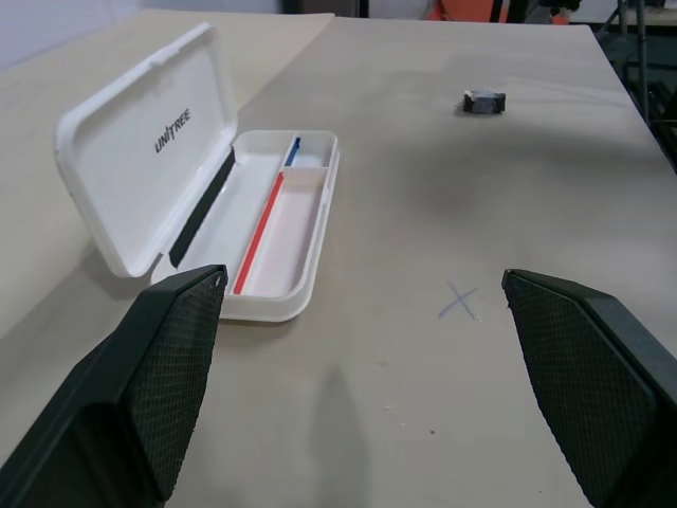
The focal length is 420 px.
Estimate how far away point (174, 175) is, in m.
0.248
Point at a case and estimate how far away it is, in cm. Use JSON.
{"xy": [161, 182], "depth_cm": 23.4}
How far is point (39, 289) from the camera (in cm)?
25.5
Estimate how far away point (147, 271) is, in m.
0.223
